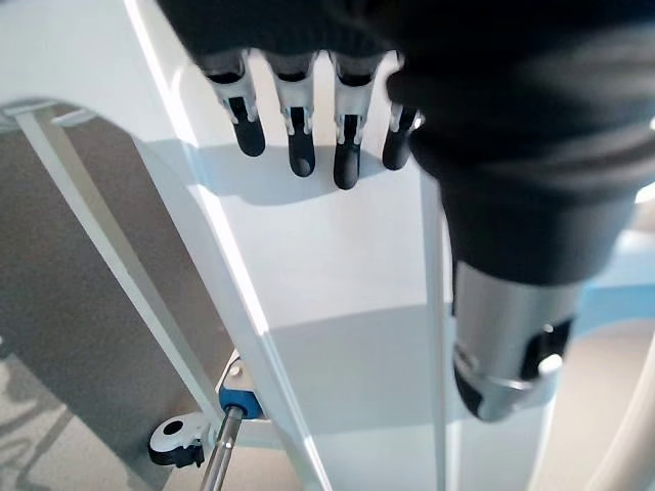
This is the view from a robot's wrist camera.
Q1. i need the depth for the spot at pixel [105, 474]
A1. Approx. 53.8 cm

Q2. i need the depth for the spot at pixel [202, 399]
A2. Approx. 58.1 cm

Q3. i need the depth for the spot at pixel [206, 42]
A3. Approx. 7.6 cm

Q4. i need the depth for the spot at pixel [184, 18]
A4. Approx. 7.1 cm

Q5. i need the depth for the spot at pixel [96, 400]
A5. Approx. 53.3 cm

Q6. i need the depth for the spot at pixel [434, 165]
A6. Approx. 6.2 cm

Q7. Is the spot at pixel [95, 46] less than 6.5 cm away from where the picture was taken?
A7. No

